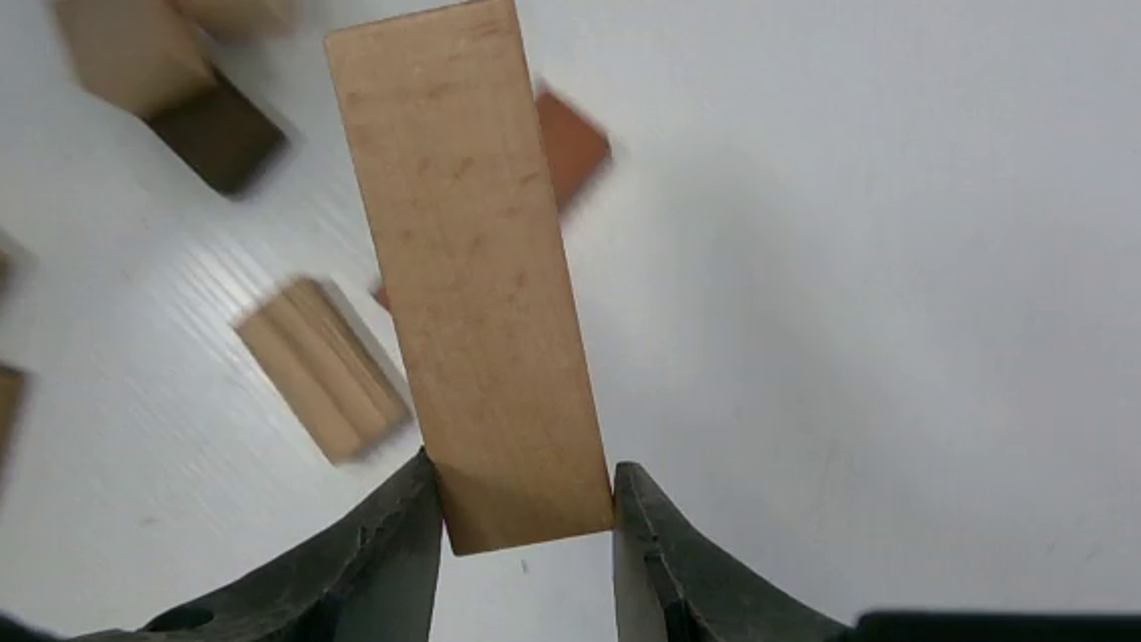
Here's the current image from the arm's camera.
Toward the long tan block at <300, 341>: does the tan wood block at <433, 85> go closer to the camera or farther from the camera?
farther
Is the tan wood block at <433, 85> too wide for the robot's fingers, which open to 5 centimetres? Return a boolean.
False
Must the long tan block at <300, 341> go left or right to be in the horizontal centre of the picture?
right
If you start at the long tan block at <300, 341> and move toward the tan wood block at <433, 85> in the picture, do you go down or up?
up
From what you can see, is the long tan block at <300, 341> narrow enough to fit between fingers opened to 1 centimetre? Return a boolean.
False
